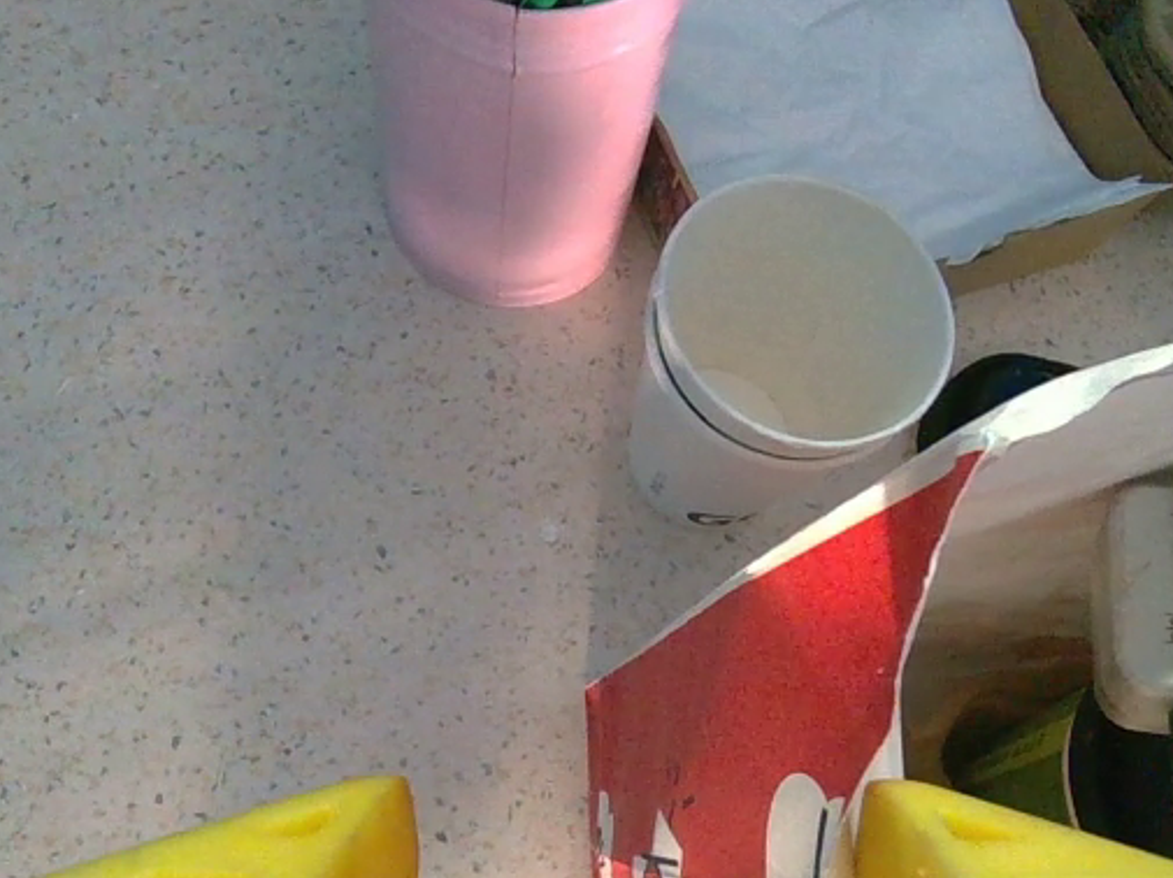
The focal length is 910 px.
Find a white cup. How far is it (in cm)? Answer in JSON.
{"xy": [800, 312], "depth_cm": 31.0}
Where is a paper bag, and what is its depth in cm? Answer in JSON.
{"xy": [739, 735], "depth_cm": 13.4}
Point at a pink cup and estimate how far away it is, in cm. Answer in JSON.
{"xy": [516, 112], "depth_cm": 27.3}
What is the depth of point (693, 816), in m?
0.16
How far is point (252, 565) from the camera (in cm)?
33.2
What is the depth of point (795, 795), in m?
0.11
